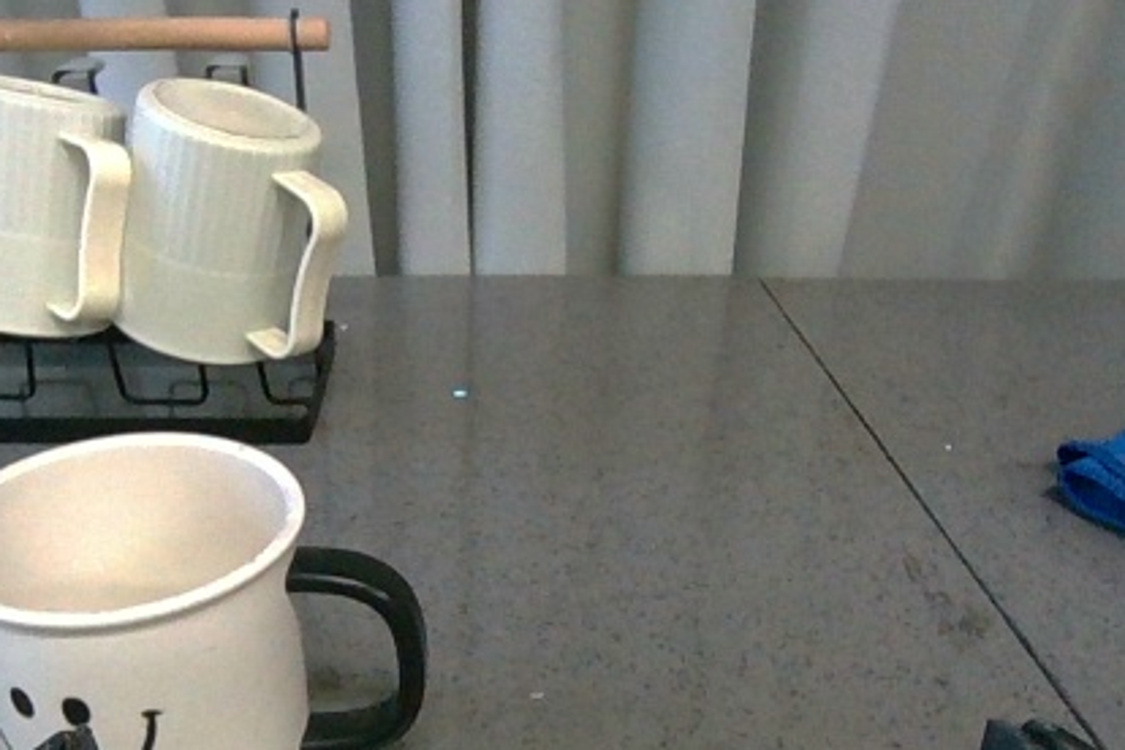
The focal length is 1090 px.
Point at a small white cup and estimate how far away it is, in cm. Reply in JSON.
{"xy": [28, 169], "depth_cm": 43.1}
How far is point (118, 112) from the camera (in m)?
0.448
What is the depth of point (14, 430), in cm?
50.6
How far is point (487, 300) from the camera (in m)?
0.679
